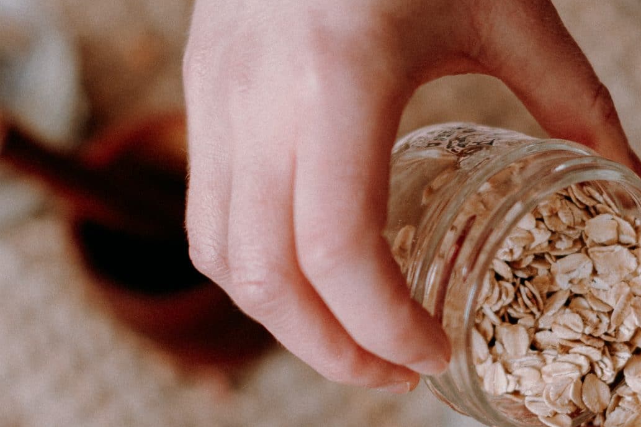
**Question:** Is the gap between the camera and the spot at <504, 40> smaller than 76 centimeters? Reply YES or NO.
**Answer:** YES

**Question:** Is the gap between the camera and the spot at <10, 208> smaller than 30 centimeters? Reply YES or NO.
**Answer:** NO

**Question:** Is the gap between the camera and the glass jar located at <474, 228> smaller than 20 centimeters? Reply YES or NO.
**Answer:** NO

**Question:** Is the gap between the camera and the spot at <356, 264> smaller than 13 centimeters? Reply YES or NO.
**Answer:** NO

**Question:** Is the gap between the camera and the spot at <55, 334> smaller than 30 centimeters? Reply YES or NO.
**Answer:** NO

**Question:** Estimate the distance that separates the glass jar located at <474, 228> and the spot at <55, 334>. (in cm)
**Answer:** 23.7 centimeters

